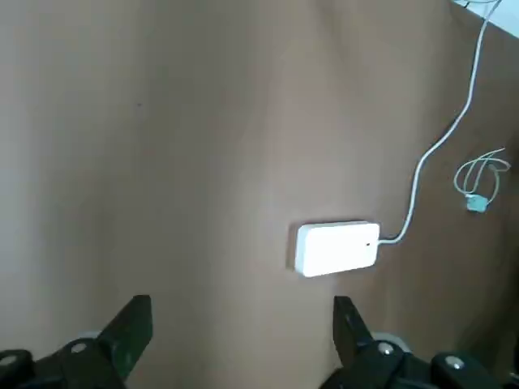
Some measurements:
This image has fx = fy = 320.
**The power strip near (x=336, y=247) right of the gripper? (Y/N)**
Y

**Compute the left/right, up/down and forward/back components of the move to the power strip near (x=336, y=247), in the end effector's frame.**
right by 138 millimeters, then down by 88 millimeters, then forward by 404 millimeters

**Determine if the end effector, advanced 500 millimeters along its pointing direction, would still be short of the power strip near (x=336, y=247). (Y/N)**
N

